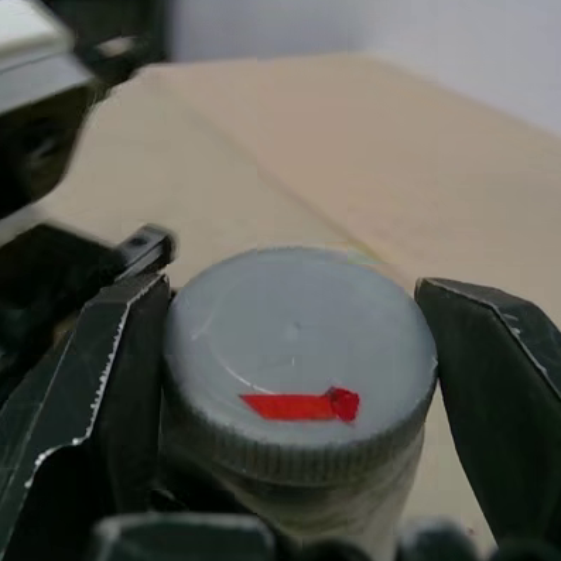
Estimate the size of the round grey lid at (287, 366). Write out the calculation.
Actual size ≈ 4.2 cm
Endpoints: (167, 366), (435, 366)
Size in the image = 435 - 167 = 268 px
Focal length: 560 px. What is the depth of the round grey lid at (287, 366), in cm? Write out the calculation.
Depth = focal length · actual size / size in the image = 560 · 4.2 / 268 = 8.8 cm
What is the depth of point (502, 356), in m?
0.07
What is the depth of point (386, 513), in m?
0.09
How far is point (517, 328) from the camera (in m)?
0.07
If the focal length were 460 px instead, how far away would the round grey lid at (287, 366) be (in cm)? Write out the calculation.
Depth = focal length · actual size / size in the image = 460 · 4.2 / 268 = 7.2 cm
